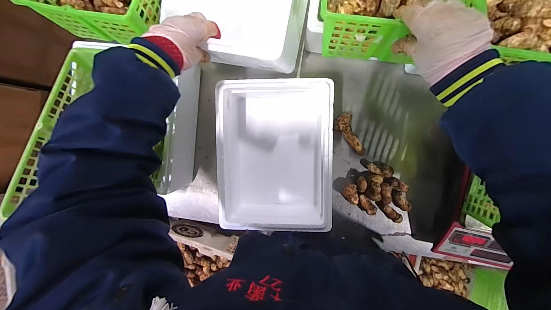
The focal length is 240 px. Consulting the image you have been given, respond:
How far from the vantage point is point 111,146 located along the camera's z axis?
27.5cm

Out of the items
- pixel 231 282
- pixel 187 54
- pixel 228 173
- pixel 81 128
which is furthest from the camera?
pixel 228 173

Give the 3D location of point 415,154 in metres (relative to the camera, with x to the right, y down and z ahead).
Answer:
(0.360, 0.000, 0.611)

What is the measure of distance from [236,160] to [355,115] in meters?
0.306

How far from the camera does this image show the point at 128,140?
28.3 cm

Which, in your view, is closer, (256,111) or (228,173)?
(228,173)

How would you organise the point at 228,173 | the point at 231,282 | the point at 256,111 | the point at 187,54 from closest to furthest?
the point at 231,282
the point at 187,54
the point at 228,173
the point at 256,111

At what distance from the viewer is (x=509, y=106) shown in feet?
0.782

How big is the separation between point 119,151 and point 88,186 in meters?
0.048

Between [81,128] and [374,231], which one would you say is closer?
[81,128]

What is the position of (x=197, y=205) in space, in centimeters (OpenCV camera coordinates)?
(-20.1, 13.0, 61.6)

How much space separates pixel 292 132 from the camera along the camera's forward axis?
56.5cm

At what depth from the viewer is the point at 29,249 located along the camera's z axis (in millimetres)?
215

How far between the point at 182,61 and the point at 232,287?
307 mm

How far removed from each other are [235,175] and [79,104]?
0.346 meters

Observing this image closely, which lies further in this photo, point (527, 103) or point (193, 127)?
point (193, 127)

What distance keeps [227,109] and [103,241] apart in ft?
1.062

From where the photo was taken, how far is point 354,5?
38.4cm

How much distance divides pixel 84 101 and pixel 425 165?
679mm

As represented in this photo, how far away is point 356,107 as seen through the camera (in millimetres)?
566

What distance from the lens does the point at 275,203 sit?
0.578 m

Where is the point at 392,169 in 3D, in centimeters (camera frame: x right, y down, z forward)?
(26.9, 3.2, 54.6)

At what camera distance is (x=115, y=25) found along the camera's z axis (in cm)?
39.7
